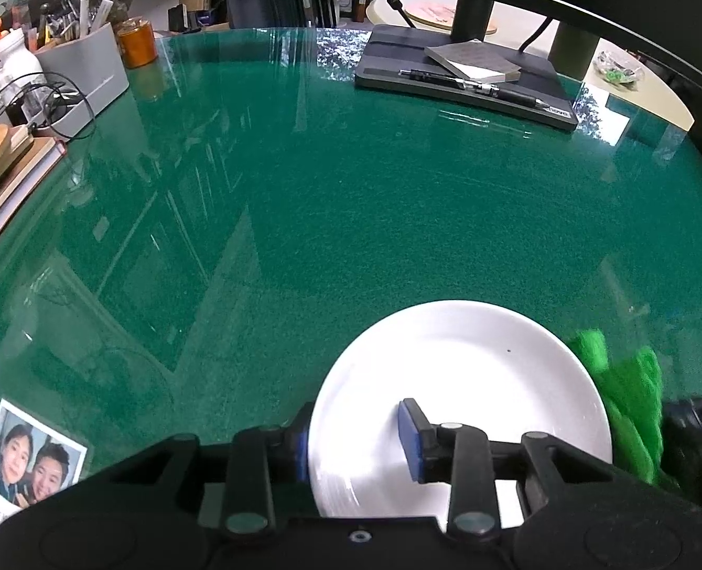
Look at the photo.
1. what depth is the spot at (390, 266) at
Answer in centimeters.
21.8
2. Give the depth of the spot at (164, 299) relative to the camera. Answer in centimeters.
20.3
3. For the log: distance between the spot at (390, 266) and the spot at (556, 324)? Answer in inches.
4.0
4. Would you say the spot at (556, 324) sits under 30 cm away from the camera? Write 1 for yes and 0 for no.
1
